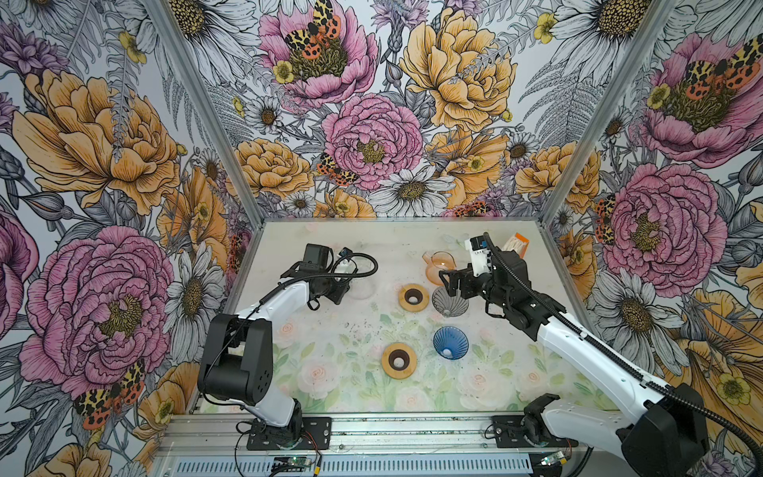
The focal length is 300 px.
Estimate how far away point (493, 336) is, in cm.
92.6
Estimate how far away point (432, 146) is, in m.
1.03
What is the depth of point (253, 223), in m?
1.25
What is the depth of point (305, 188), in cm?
116.6
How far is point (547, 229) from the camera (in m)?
1.28
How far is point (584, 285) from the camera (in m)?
1.05
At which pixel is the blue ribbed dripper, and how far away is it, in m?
(452, 344), 0.870 m
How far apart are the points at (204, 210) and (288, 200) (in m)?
0.34
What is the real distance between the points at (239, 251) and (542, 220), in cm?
121.8
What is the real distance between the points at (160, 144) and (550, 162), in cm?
119.4
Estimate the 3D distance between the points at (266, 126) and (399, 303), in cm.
71.3
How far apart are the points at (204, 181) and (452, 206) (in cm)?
88.5
